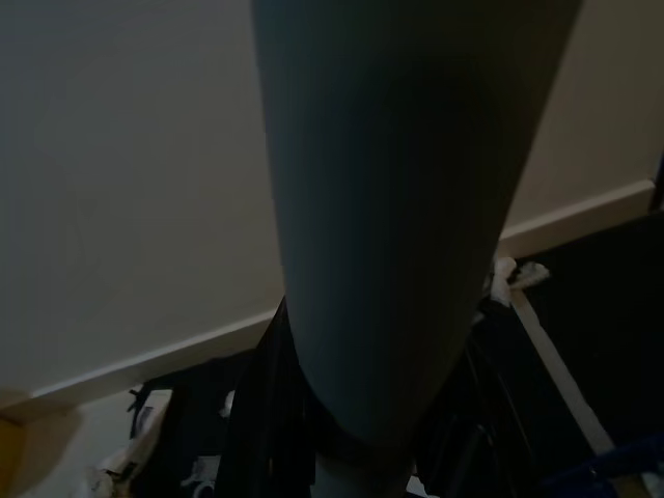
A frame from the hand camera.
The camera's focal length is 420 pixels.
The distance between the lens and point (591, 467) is 0.495 m.
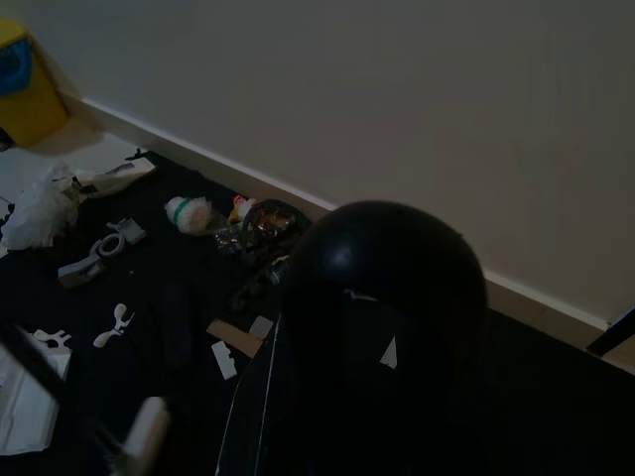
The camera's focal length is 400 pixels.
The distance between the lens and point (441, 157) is 0.542 m.
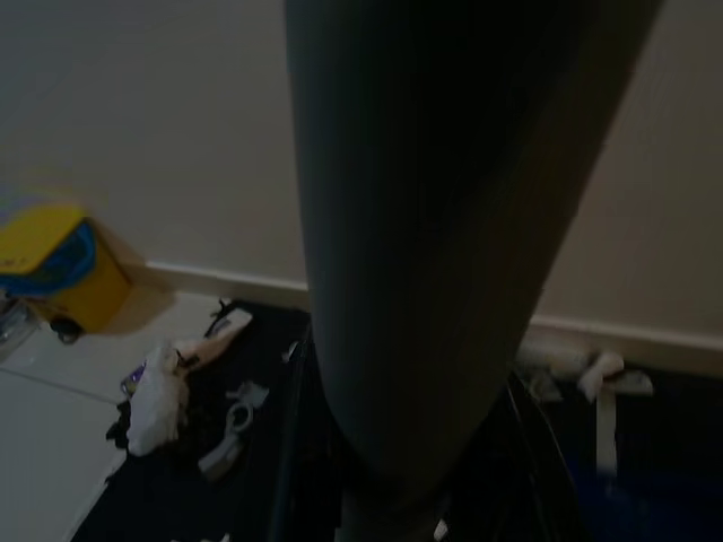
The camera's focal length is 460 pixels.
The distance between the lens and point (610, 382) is 0.712 m.
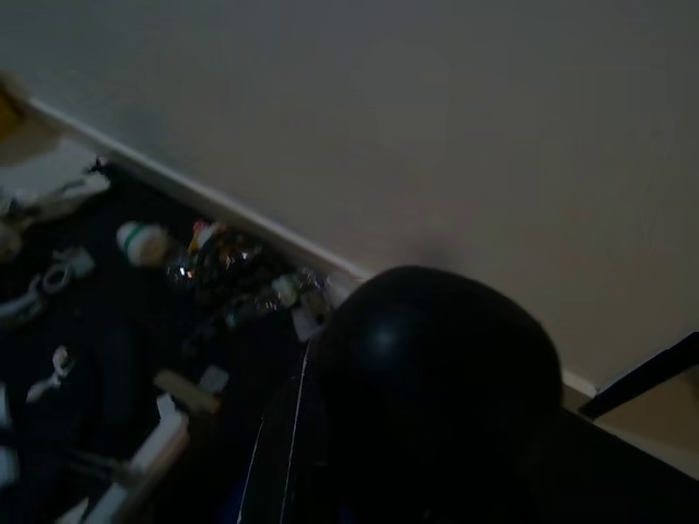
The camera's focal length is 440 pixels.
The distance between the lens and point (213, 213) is 0.815 m.
